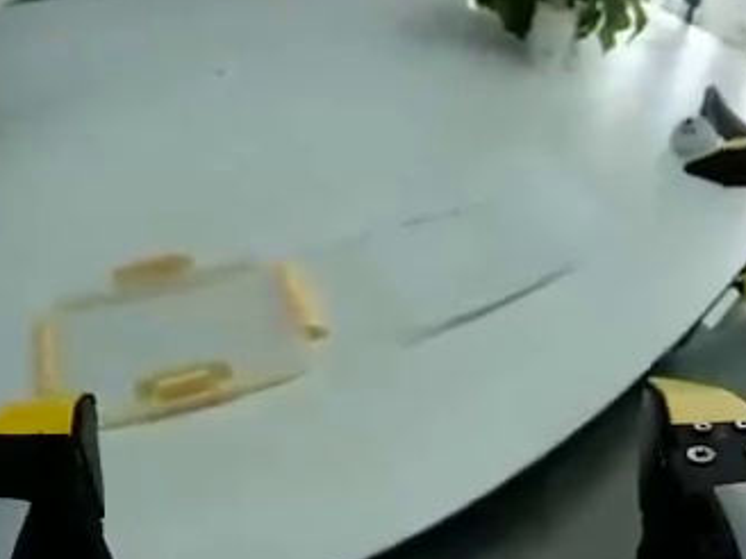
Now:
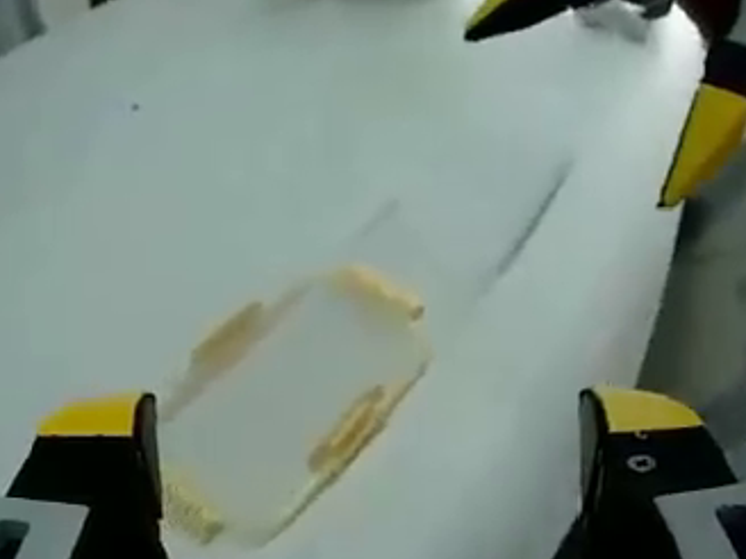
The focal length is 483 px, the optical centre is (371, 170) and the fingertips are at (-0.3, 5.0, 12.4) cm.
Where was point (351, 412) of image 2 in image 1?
[190, 370]
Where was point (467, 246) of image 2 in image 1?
[410, 300]
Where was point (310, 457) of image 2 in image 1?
[137, 385]
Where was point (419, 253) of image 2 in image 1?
[363, 286]
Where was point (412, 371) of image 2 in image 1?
[280, 375]
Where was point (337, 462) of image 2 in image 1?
[162, 405]
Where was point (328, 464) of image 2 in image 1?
[153, 402]
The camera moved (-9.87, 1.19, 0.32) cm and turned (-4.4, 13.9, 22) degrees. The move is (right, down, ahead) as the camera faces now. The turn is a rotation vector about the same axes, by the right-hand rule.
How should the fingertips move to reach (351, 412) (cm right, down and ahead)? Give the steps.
In image 1: (190, 370)
Lens distortion: large, but it has little effect on this depth
Corrected for the turn = (190, 370) rotated by (4.4, -13.9, -22) degrees = (146, 427)
Shift in x = 146 - 351 = -205 px
Pixels from centre = 146 - 371 = -225 px
Depth = (focal length * move right - pixels from centre * move ahead) / shift = (483 * (-9.87) - (-225) * 0.32) / (-205) = (-4767.21 - (-72)) / (-205) = -4695.21 / (-205) = 22.9 cm
Right of the camera ~ -1.0 cm
Down from the camera ~ 12.6 cm
Offset = (right, down, depth) - fingertips = (-1.0, 12.6, 22.9) - (-0.3, 5.0, 12.4) = (-0.7, 7.6, 10.5) cm
If I closed now, would that point be between the fingertips? no
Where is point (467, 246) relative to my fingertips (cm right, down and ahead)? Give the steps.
In image 1: (410, 300)
Lens distortion: small
Corrected for the turn = (410, 300) rotated by (4.4, -13.9, -22) degrees = (334, 260)
Shift in x = 334 - 467 = -133 px
Pixels from centre = 334 - 371 = -37 px
Depth = (focal length * move right - pixels from centre * move ahead) / shift = (483 * (-9.87) - (-37) * 0.32) / (-133) = (-4767.21 - (-11.84)) / (-133) = -4755.37 / (-133) = 35.8 cm
Right of the camera ~ 7.3 cm
Down from the camera ~ 5.7 cm
Offset = (right, down, depth) - fingertips = (7.3, 5.7, 35.8) - (-0.3, 5.0, 12.4) = (7.6, 0.7, 23.4) cm
If I closed now, would that point be between the fingertips? no
